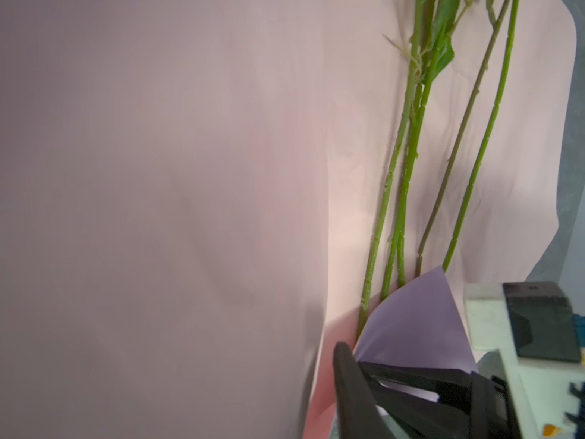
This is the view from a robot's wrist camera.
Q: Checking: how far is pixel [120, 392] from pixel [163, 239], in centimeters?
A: 7.9
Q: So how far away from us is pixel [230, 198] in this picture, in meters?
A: 0.147
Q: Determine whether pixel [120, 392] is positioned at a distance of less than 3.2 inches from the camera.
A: no
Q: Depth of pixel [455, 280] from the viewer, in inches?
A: 10.7
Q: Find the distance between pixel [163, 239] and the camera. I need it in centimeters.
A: 13.5
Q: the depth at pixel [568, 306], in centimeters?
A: 11.2
